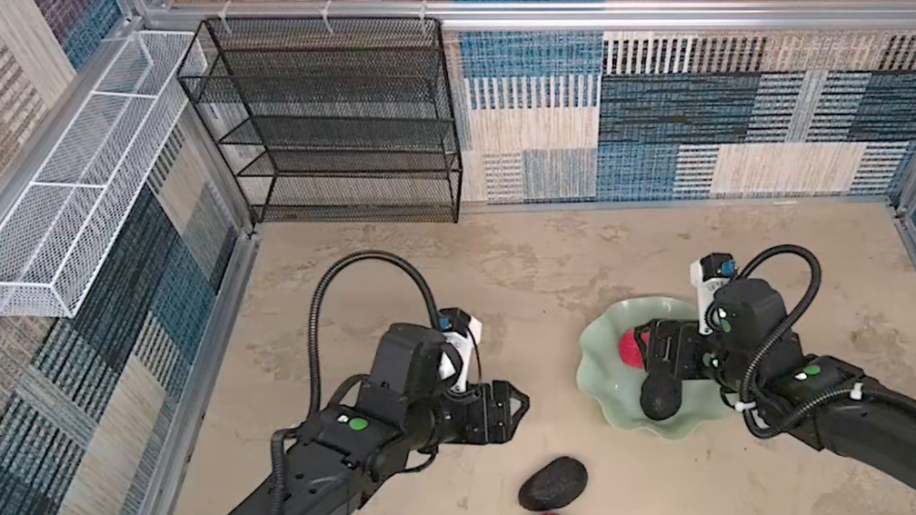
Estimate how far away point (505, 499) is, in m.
0.901
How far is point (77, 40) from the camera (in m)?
0.850
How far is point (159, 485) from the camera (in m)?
0.978
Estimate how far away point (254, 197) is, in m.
1.242
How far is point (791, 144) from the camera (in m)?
1.191
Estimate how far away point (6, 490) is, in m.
0.722
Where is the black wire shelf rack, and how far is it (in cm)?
(315, 120), 112.2 cm
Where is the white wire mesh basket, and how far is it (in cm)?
(46, 261), 71.4 cm
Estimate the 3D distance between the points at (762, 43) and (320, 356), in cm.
77.9
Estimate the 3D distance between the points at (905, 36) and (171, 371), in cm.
121.0
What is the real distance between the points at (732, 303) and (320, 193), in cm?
83.7
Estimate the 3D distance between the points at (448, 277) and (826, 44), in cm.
69.3
